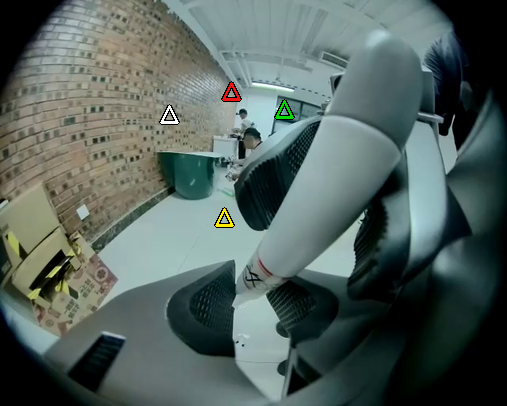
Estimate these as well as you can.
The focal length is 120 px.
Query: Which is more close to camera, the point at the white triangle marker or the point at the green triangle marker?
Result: the point at the white triangle marker
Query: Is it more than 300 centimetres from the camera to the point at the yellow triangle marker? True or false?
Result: false
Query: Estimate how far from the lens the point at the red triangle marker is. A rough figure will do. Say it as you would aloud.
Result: two hundred seventy-seven centimetres
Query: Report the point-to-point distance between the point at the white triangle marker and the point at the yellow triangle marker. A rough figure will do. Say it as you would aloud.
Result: one hundred forty-seven centimetres
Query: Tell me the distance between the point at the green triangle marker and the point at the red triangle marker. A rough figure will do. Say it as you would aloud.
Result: one hundred ninety-eight centimetres
